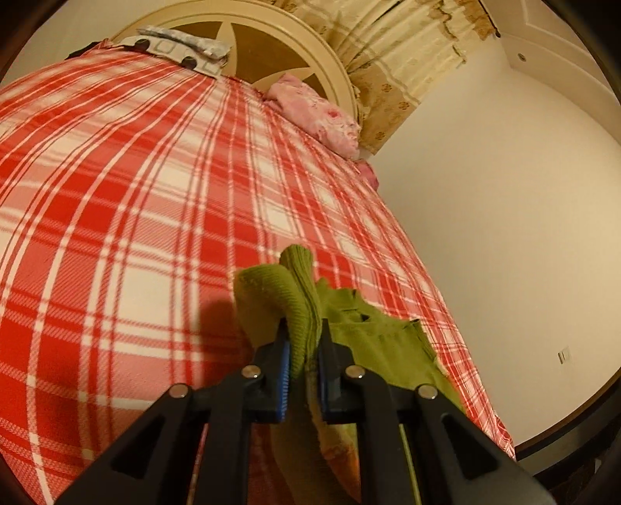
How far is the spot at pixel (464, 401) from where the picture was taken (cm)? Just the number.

37.1

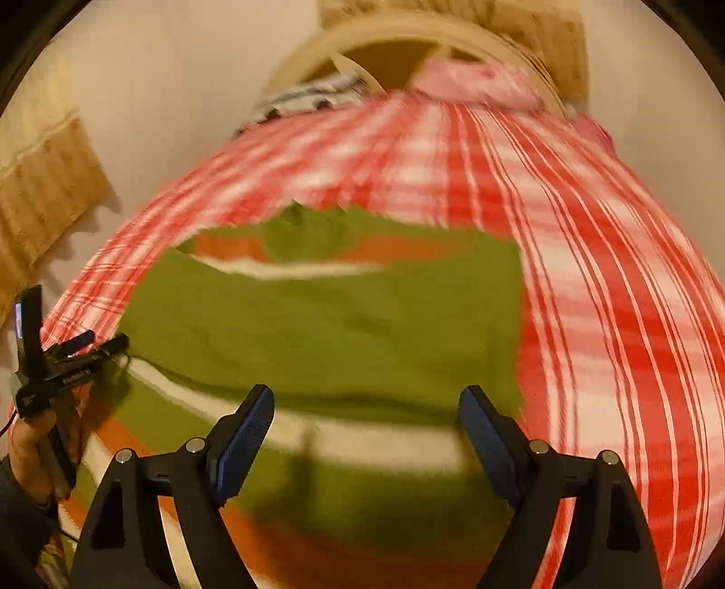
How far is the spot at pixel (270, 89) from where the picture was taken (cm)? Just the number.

125.2

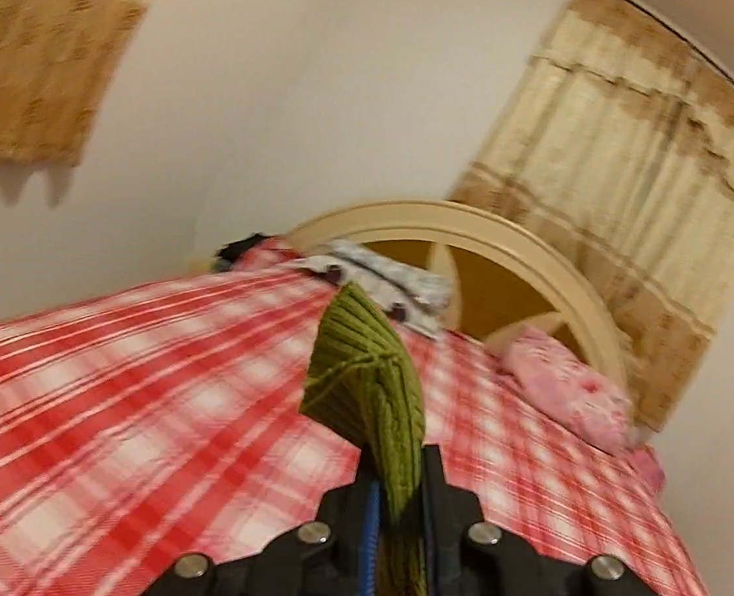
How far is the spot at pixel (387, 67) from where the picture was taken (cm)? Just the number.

170.3

